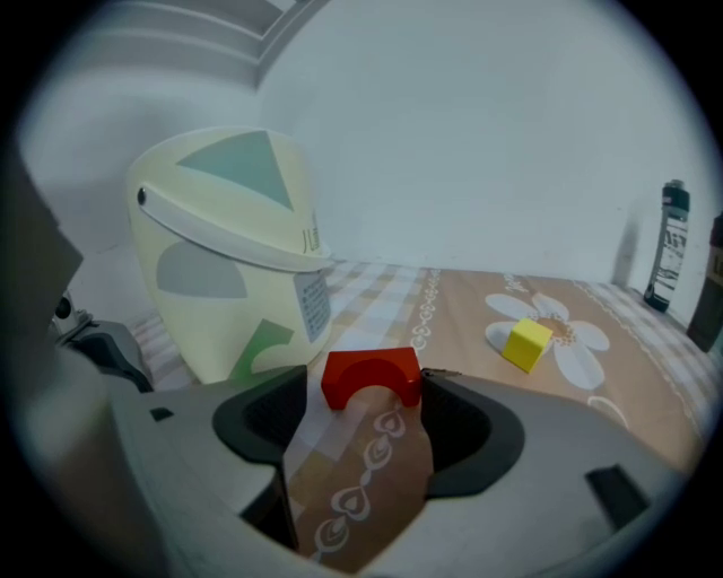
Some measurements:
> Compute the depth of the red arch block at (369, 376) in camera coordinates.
Approximately 11.3 cm.
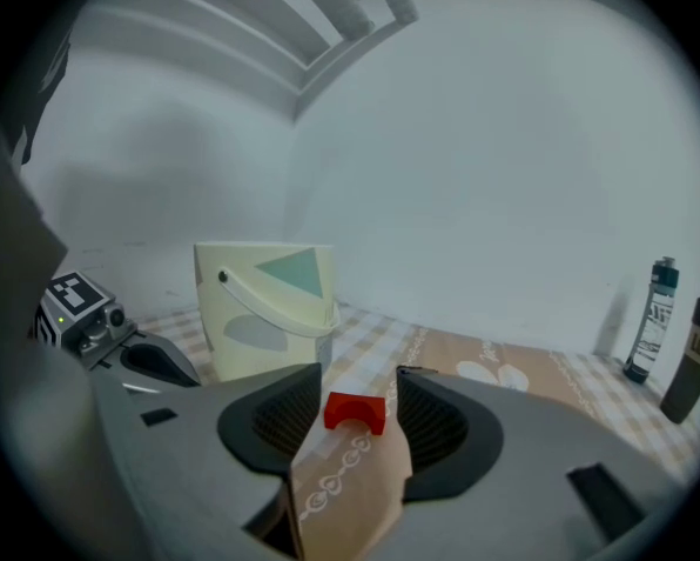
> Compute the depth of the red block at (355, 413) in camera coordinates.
Approximately 16.8 cm.
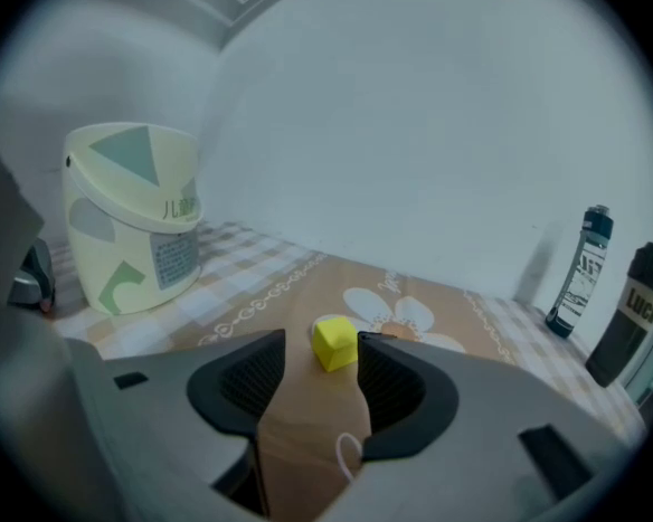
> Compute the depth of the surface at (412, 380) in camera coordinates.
Approximately 5.9 cm.
